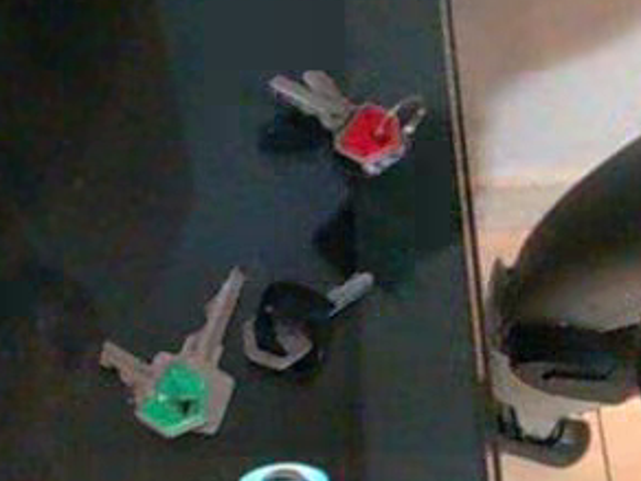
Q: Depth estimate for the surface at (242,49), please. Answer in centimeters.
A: Around 32.3 centimeters.
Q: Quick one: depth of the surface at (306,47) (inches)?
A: Around 12.8 inches.
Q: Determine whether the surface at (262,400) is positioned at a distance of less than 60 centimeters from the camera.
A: Yes.
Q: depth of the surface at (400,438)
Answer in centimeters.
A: Around 27.4 centimeters.
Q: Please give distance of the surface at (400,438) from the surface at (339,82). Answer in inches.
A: Around 5.0 inches.
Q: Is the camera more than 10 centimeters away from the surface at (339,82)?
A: Yes.
